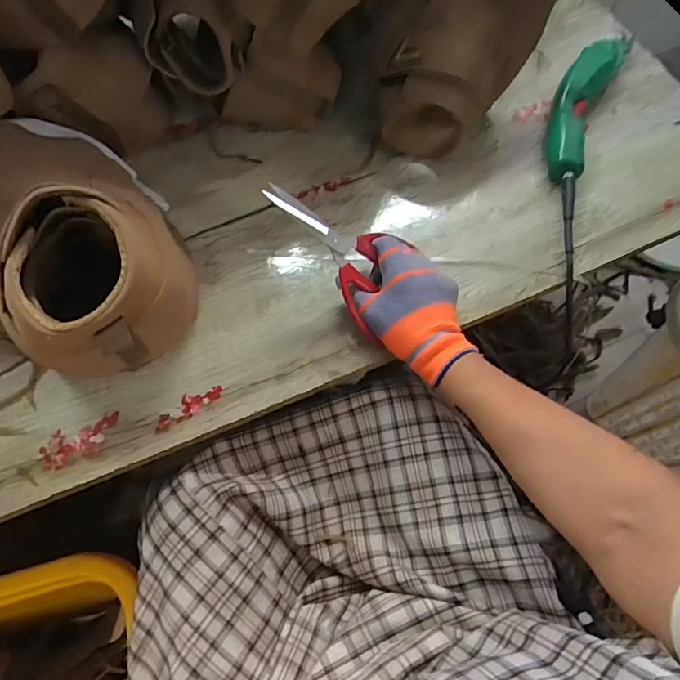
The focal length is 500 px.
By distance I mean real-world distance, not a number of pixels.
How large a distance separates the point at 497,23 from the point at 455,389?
0.384 m

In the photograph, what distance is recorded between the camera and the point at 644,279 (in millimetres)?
1118

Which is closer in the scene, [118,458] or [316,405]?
[118,458]

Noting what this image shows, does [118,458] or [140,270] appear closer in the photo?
[140,270]

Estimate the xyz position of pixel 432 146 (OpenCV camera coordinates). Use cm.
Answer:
(11.1, -23.0, 59.9)

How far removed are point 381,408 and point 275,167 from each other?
0.312 metres

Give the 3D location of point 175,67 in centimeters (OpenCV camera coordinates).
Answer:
(-17.4, -28.9, 53.2)

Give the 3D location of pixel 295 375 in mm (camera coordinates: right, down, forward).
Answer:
(-43, 35, 488)

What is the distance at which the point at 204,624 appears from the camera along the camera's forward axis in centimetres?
41.3

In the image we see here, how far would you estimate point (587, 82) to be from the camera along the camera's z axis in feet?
1.960

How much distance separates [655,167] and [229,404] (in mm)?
550

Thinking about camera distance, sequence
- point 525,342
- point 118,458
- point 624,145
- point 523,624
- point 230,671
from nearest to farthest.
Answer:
point 523,624, point 230,671, point 118,458, point 624,145, point 525,342

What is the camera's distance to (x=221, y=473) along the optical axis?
0.483m

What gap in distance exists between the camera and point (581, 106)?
597 mm

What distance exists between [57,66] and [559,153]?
52.3 cm

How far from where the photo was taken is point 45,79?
1.517ft

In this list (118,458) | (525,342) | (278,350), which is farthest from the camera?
(525,342)

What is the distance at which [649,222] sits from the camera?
1.829 ft

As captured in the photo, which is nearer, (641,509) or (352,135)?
(641,509)

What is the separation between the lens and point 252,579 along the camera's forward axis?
443mm

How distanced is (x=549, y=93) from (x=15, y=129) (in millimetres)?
606

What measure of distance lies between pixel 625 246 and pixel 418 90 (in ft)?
0.916

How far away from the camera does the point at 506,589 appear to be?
16.69 inches
